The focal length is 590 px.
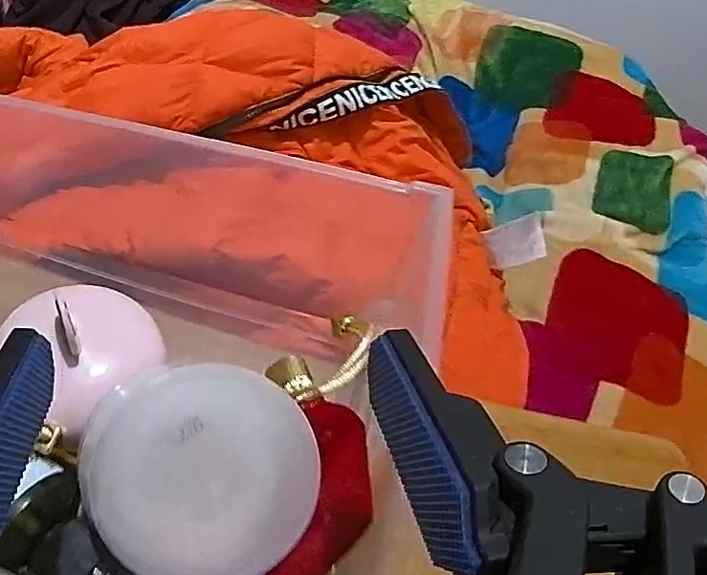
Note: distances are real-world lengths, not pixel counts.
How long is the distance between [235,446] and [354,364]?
67 mm

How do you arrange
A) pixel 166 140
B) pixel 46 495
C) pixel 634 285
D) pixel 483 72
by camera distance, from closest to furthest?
pixel 46 495 < pixel 166 140 < pixel 634 285 < pixel 483 72

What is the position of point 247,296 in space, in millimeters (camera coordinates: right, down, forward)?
(-44, 4, 243)

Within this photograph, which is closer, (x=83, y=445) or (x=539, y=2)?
(x=83, y=445)

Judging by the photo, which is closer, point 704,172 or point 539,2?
point 704,172

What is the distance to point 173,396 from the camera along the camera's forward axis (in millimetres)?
146

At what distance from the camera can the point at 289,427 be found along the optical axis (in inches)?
6.18

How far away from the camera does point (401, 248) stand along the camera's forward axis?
0.213 meters

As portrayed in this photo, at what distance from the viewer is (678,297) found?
54.8cm

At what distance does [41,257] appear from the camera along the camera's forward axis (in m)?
0.242

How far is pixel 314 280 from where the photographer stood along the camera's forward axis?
23.1cm

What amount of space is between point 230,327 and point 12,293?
0.315ft

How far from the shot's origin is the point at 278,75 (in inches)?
13.50

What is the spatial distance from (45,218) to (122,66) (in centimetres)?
12.9

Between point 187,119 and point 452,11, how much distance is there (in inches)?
29.27

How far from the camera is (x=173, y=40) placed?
32.9cm

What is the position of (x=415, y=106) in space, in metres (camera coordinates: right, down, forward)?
(0.049, -0.130, 0.420)
